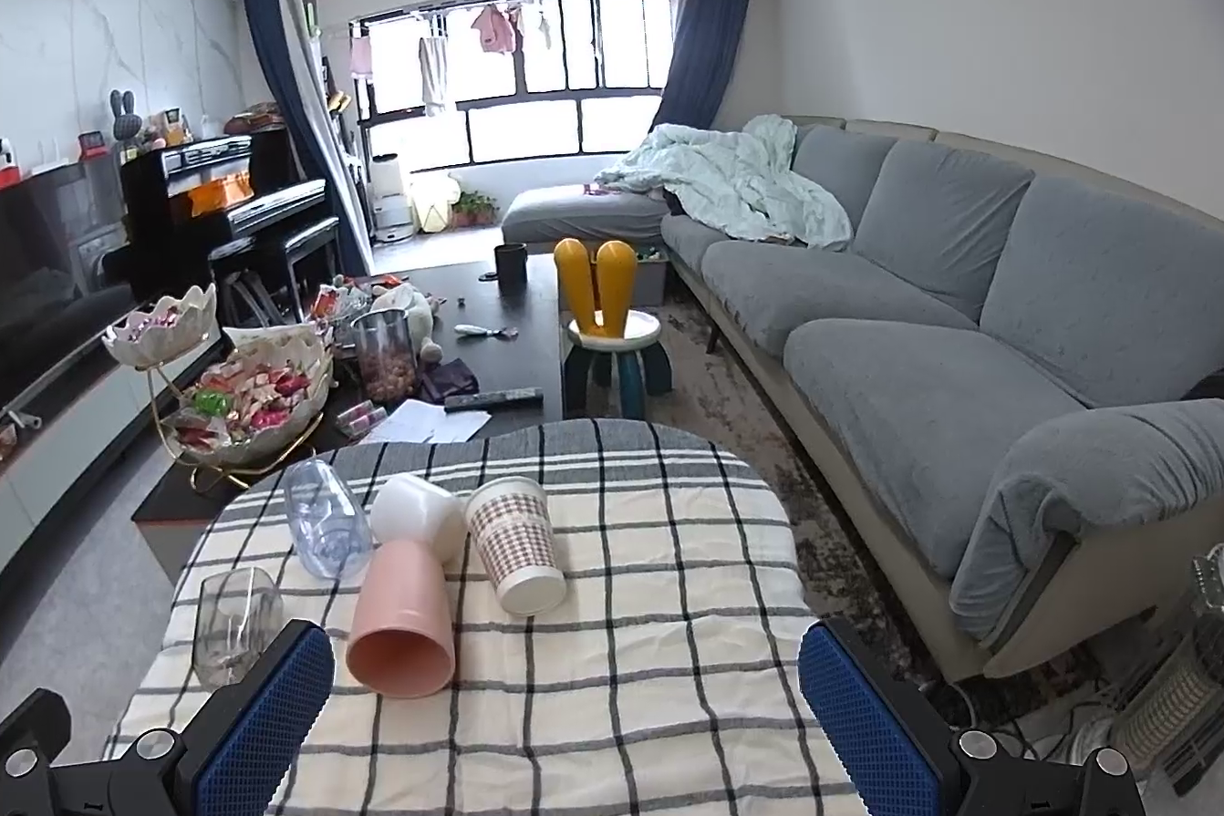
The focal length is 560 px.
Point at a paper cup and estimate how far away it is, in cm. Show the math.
Location: (517, 544)
Edges: (499, 478), (529, 616)
Size in the image = sqrt((529 - 499)^2 + (616 - 478)^2) = 141 px
Physical size ≈ 10.7 cm
Depth = focal length * physical size / size in the image = 560 * 10.7 / 141 = 42.5 cm
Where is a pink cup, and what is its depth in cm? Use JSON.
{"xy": [405, 622], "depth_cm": 32.4}
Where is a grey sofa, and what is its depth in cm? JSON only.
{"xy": [969, 348], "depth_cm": 94.4}
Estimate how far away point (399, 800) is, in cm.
28.7
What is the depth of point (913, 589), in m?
0.713
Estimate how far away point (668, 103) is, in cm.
267.6
